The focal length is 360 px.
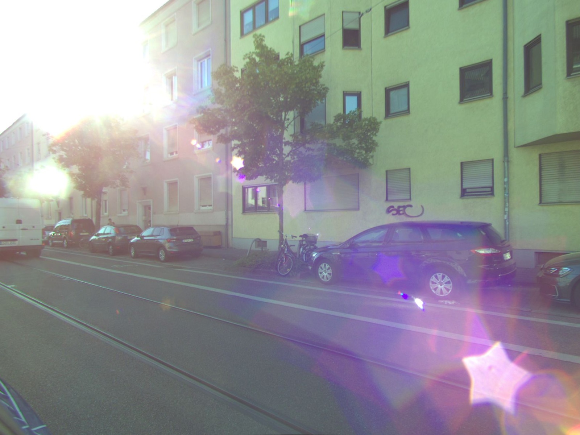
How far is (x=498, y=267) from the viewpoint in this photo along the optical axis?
6362mm

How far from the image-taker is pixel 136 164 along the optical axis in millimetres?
24382

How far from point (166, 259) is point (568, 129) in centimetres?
1347

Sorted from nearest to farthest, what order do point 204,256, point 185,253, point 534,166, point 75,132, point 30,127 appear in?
point 534,166
point 185,253
point 204,256
point 75,132
point 30,127

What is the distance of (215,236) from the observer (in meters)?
17.7

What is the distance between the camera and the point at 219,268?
41.2 feet

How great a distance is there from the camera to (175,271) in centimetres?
1169

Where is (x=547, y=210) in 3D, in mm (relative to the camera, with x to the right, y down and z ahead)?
(6572, -180, 9113)

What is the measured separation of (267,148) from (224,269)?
13.4 ft

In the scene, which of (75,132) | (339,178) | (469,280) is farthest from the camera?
(75,132)

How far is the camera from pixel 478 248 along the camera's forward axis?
658cm

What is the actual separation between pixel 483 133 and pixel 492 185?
1441 millimetres

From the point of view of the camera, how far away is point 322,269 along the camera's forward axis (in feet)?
29.4

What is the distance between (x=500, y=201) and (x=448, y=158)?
6.14 feet

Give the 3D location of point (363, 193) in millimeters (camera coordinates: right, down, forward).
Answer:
(2571, -822, 12671)

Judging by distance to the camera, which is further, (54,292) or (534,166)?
(534,166)

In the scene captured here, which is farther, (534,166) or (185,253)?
(185,253)

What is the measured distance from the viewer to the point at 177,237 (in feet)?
48.1

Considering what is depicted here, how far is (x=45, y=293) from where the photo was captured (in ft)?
25.6

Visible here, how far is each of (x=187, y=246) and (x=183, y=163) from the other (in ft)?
23.9

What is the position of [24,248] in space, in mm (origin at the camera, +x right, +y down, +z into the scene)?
(-10572, 1185, 14619)

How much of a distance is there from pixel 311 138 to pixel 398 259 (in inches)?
193

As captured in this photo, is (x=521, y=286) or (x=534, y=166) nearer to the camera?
(x=521, y=286)
